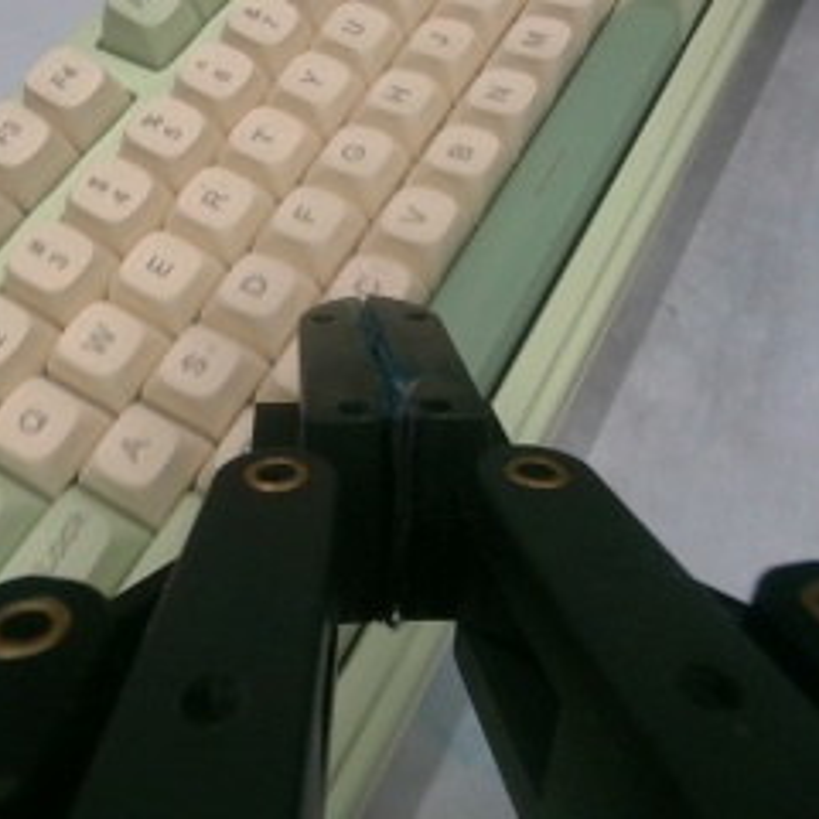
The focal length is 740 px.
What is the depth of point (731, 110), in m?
0.187
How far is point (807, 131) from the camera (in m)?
0.181
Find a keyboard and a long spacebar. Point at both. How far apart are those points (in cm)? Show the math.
Keyboard: at (257, 158), depth ≈ 15.2 cm
Long spacebar: at (506, 264), depth ≈ 13.8 cm
Difference in the image plane ≈ 5.4 cm
Depth difference = 15.2 - 13.8 = 1.4 cm
Distance = sqrt(difference in the image plane^2 + depth difference^2) = sqrt(5.4^2 + 1.4^2) = 5.6 cm
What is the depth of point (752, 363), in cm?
15.4
